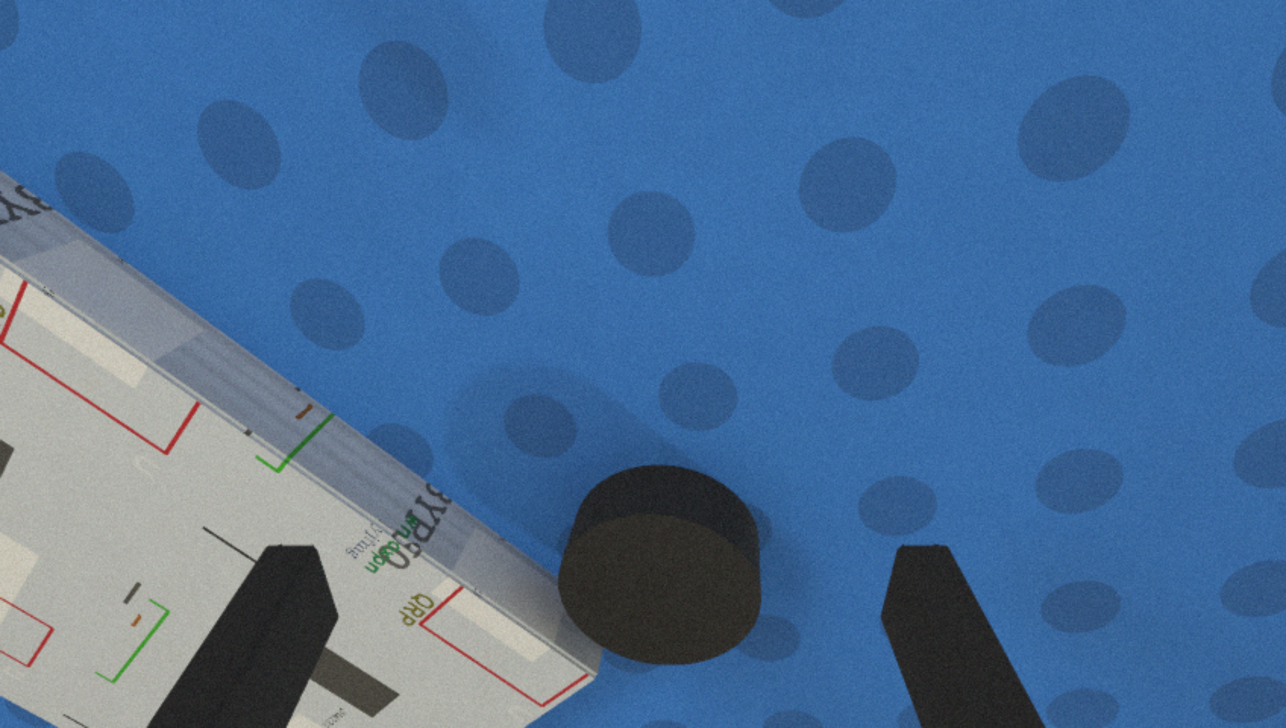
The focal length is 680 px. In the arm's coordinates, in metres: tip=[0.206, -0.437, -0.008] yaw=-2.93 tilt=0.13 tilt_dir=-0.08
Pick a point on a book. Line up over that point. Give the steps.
Book: pixel (193, 496)
Going straight down, the gripper lands at: (646, 410)
Offset right in the image: about -0.115 m
Offset up in the image: about -0.021 m
Image right, in the arm's axes = (cos(yaw), sin(yaw)) = (cos(-2.93), sin(-2.93)) = (-0.978, -0.210)
Image up, in the arm's axes = (-sin(yaw), cos(yaw)) = (0.210, -0.978)
Move = offset right * image right + offset up * image up = -0.115 * (-0.978, -0.210) + (-0.021) * (0.210, -0.978) = (0.108, 0.045) m
New position = tip + move = (0.206, -0.437) + (0.108, 0.045) = (0.314, -0.392) m
Length of the move = sqrt(0.108^2 + 0.045^2) = 0.117 m
Lined up already (within 0.02 m)? 0.117 >= 0.02, so no
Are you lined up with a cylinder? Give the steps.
Cylinder: pixel (663, 566)
Going straight down, the gripper lands at: (646, 410)
Offset right in the image: about 0.006 m
Offset up in the image: about -0.033 m
Image right, in the arm's axes = (cos(yaw), sin(yaw)) = (cos(-2.93), sin(-2.93)) = (-0.978, -0.210)
Image up, in the arm's axes = (-sin(yaw), cos(yaw)) = (0.210, -0.978)
Move = offset right * image right + offset up * image up = 0.006 * (-0.978, -0.210) + (-0.033) * (0.210, -0.978) = (-0.013, 0.031) m
New position = tip + move = (0.206, -0.437) + (-0.013, 0.031) = (0.193, -0.406) m
Length of the move = sqrt((-0.013)^2 + 0.031^2) = 0.034 m
Lined up (within 0.02 m)? 0.034 >= 0.02, so no
